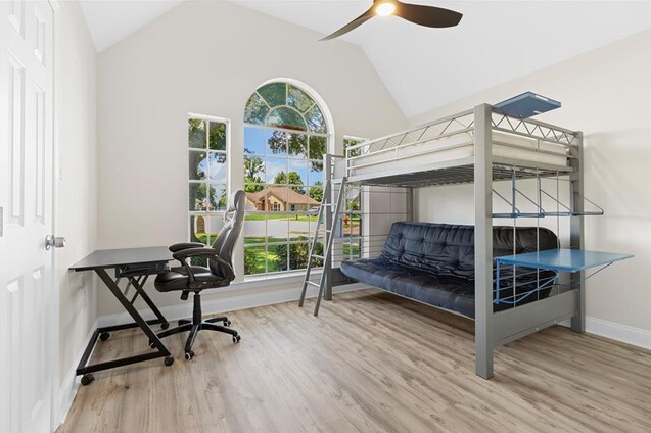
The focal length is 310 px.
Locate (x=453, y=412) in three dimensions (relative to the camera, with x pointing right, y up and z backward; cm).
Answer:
(68, -104, -166)

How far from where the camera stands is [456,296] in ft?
7.95

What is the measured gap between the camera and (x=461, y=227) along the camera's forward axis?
3.35 m

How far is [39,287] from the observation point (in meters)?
1.41

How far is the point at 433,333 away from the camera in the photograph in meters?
2.73

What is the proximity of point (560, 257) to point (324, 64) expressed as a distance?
3278 mm

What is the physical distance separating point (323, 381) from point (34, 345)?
146cm

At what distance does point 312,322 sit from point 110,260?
1.75m

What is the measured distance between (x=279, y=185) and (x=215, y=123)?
985 millimetres

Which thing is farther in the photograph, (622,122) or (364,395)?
(622,122)

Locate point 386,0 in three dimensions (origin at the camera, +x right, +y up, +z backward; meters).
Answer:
(0.37, 1.31, -1.91)

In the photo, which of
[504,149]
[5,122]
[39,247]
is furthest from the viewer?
[504,149]

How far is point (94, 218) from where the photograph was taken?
8.72 feet

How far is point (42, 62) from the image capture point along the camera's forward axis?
1445mm

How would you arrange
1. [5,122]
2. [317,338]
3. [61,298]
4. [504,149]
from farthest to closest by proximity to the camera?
[317,338], [504,149], [61,298], [5,122]

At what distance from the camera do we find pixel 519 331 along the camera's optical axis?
221 cm

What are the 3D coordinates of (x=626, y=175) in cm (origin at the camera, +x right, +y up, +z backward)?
(240, 33, -250)

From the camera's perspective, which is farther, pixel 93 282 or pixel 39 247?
pixel 93 282

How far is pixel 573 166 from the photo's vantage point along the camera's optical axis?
272 cm

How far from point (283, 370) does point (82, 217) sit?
179 cm

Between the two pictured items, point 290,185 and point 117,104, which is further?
point 290,185

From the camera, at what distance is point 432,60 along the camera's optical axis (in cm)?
368

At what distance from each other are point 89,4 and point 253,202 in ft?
6.98
